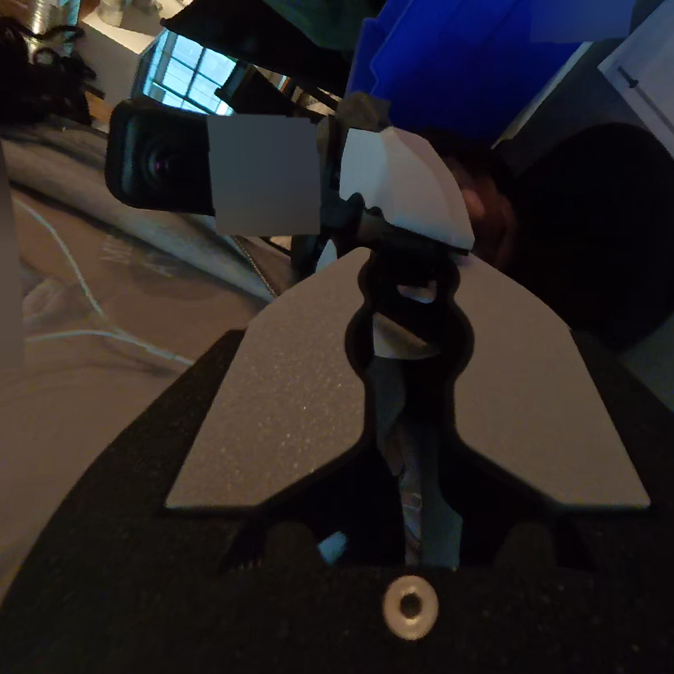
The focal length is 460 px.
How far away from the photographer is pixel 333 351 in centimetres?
9.0

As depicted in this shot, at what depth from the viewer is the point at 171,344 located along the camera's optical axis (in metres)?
0.259

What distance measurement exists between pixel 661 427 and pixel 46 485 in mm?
218

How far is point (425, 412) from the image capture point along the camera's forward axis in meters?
0.264

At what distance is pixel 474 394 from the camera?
78 mm

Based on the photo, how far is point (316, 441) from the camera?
75 mm

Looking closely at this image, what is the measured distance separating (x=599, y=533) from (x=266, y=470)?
0.046 metres

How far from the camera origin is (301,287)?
0.109m

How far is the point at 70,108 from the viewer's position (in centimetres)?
28.7

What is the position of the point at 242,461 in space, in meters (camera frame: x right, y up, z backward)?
(-0.013, -0.018, -0.074)

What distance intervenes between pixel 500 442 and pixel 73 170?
0.282 metres

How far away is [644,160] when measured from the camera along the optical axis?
0.177 meters

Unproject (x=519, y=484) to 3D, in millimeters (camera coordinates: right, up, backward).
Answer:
(26, -21, -64)

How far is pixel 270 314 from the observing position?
0.335 feet

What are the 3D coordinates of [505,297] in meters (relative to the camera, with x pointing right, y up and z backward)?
(0.038, 0.009, -0.097)
